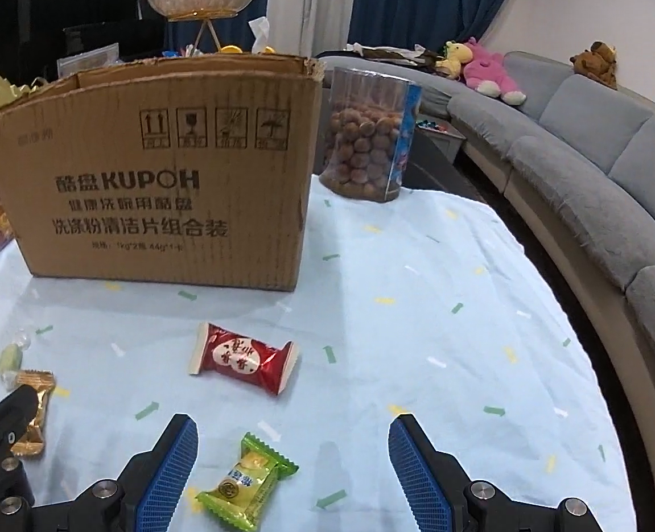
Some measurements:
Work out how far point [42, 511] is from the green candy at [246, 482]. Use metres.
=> 0.098 metres
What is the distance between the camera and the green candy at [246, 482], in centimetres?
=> 13.2 centimetres
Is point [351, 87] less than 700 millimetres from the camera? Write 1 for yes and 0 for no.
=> 1
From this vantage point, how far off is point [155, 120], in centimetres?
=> 16.3 centimetres
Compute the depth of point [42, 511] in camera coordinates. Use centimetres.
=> 4.9 centimetres
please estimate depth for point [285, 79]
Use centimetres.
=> 15.7 centimetres
